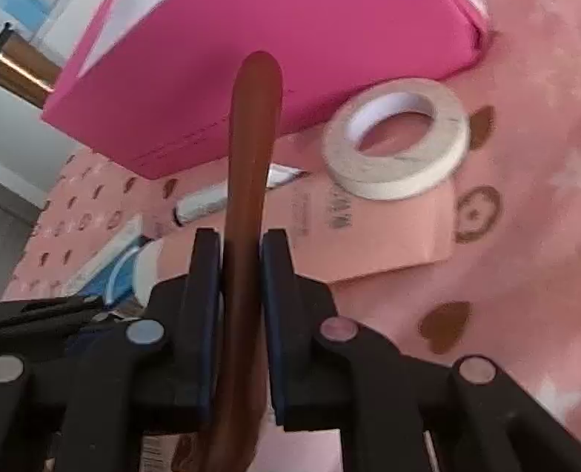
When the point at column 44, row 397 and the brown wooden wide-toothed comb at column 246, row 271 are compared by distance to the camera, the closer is the point at column 44, row 397.
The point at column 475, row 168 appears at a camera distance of 15.6 cm.
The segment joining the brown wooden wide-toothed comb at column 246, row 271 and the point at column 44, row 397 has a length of 6.2 cm.
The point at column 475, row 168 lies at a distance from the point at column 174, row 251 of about 14.6 cm.
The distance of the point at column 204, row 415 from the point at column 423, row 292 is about 9.8 cm.
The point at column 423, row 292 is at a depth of 15.2 cm.
